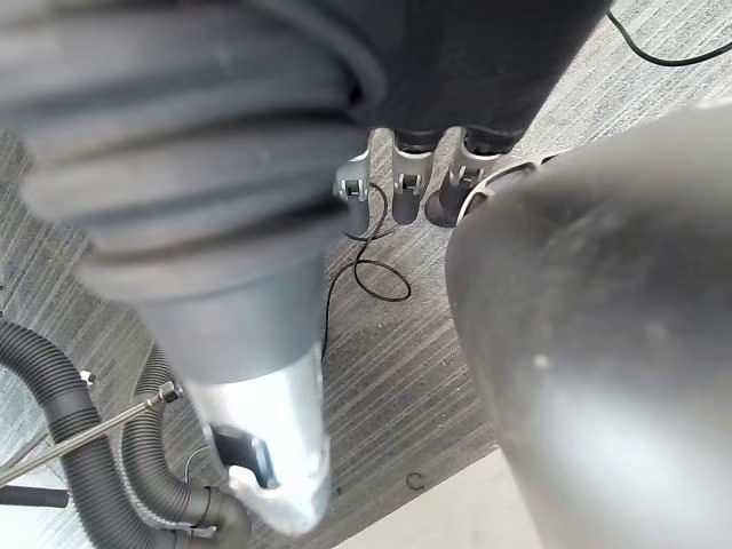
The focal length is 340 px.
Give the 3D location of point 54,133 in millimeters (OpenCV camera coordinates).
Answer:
(-34, -17, 38)

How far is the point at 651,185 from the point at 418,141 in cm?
6.1

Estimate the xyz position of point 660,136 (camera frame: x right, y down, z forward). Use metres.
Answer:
(0.097, -0.049, 0.111)

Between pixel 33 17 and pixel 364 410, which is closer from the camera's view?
pixel 33 17

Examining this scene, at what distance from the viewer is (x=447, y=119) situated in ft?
0.24

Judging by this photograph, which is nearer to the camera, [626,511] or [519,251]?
[626,511]

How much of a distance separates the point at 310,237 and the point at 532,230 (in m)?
0.05

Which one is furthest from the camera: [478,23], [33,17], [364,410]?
[364,410]

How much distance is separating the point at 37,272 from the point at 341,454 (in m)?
0.81

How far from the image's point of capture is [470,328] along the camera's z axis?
84 millimetres

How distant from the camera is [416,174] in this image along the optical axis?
0.16 m

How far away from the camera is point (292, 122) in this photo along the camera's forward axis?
4.7 cm

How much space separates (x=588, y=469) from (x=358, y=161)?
0.366 feet

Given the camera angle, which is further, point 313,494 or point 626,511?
point 313,494

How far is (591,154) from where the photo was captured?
8.7 centimetres

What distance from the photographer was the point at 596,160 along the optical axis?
83 millimetres

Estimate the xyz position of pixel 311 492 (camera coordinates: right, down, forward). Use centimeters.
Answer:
(-0.9, 4.1, 7.0)

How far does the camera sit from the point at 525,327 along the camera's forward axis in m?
0.07

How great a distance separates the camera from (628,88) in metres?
0.53

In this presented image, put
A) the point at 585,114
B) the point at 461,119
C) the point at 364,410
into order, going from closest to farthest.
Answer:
the point at 461,119 < the point at 585,114 < the point at 364,410

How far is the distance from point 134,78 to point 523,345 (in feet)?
0.23

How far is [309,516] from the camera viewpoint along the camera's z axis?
74mm

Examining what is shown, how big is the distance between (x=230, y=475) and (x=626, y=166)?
0.10 meters
